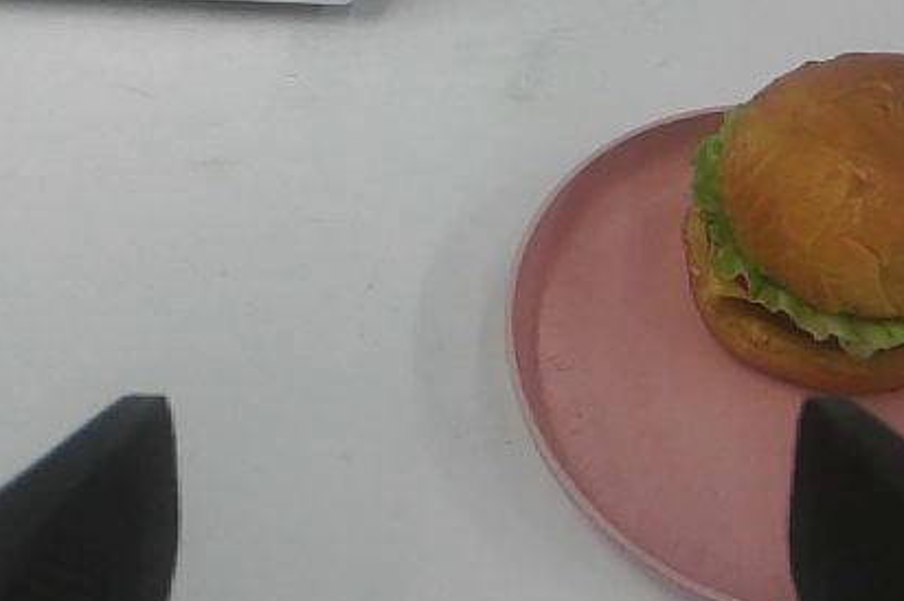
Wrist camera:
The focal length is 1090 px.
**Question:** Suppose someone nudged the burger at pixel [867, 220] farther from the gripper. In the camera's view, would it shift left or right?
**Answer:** right

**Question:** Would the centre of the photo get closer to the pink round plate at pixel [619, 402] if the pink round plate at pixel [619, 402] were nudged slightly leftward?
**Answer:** yes

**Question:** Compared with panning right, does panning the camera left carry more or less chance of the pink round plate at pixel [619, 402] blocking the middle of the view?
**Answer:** less

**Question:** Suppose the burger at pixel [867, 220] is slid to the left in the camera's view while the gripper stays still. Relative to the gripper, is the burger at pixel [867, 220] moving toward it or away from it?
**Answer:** toward it

